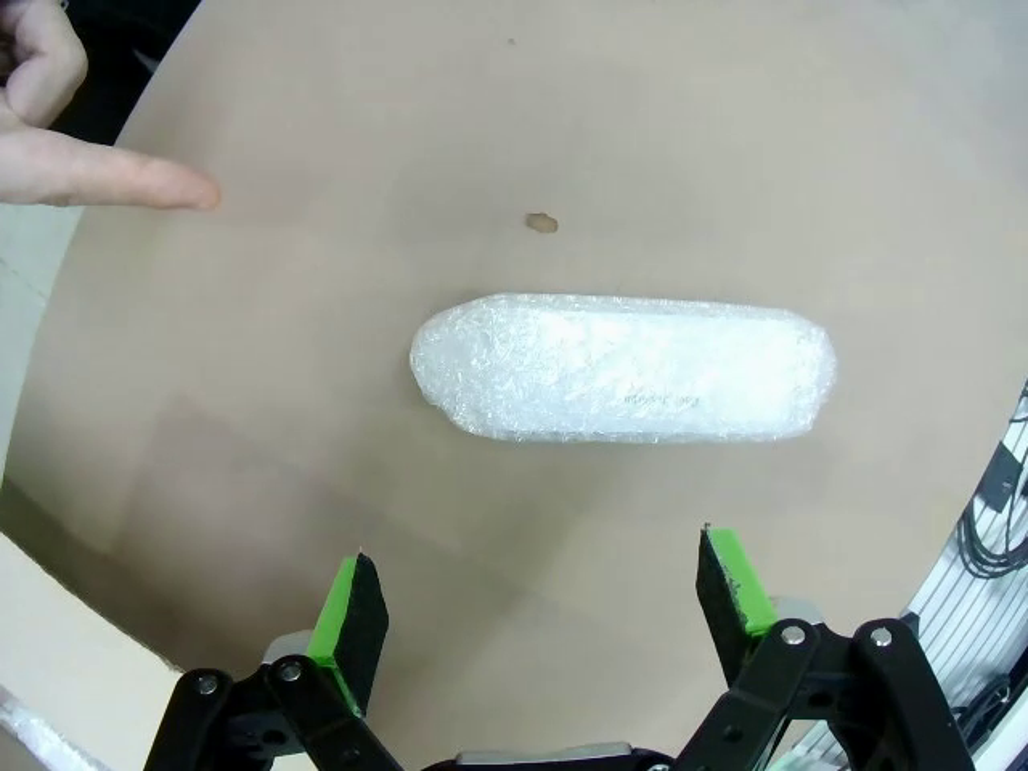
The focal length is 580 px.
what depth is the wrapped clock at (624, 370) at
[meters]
0.214 m
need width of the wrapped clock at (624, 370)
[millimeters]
56 mm
